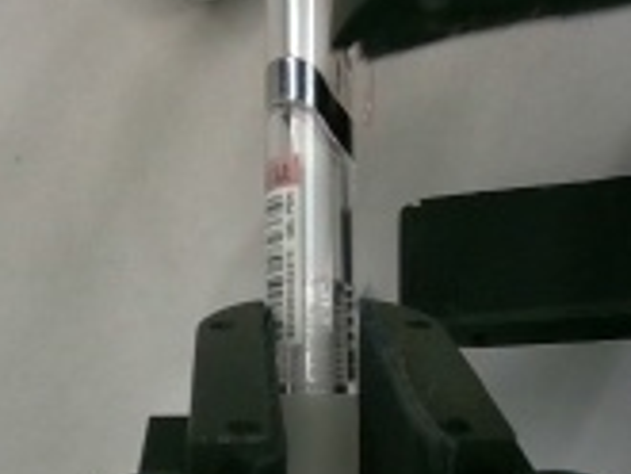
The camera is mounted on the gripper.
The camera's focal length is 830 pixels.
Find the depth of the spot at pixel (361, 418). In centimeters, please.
8.9 cm
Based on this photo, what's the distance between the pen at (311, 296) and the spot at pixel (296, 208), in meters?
0.010 m
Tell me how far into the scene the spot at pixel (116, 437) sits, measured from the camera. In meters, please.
0.155 m
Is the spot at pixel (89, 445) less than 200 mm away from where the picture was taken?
yes
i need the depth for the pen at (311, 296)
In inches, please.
3.4 in
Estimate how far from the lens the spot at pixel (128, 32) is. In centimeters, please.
17.3 cm
